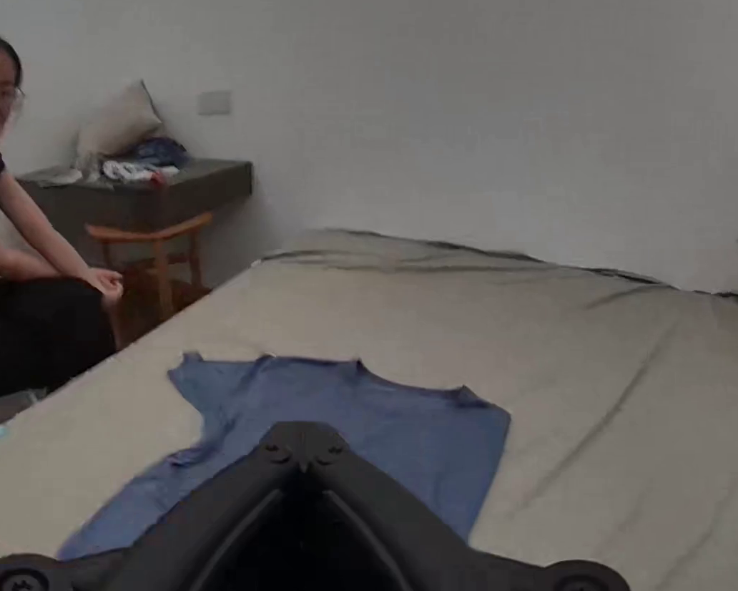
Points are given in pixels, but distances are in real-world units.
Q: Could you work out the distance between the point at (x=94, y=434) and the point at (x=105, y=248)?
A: 990 millimeters
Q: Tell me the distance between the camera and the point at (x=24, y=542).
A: 321 millimeters
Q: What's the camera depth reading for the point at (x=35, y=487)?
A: 398 millimeters
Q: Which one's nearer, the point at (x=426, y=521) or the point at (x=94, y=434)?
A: the point at (x=426, y=521)
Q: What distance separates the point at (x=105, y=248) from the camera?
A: 1257 millimeters
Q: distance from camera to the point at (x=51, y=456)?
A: 455 millimeters
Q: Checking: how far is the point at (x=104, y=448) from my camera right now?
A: 499 millimeters
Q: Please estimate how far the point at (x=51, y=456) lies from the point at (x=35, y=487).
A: 66 millimeters
